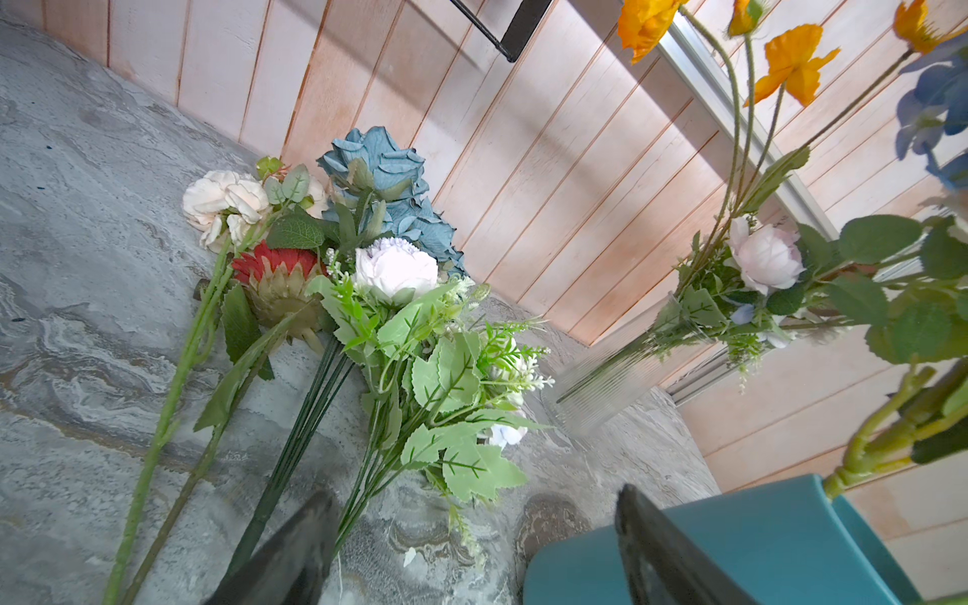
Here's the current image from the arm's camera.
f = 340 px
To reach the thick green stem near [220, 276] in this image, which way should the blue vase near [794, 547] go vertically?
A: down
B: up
B: up
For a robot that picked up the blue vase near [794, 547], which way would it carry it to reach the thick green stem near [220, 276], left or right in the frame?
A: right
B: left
B: left
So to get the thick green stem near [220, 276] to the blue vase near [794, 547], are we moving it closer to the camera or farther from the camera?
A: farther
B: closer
B: closer
